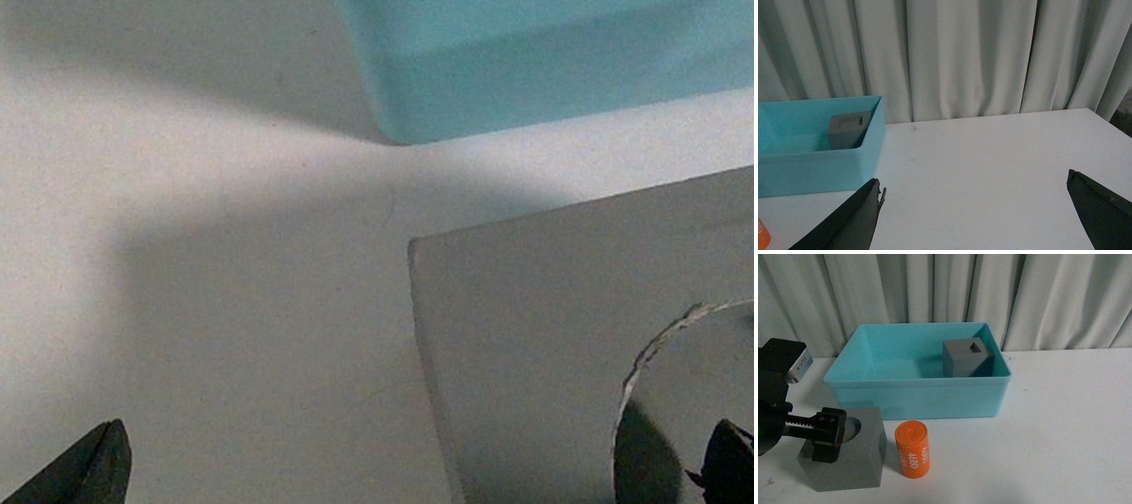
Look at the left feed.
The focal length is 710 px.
Identify whether the cube at pixel x=534, y=359 is left or right of the gripper in the image. Reply in plain English.
I'd say right.

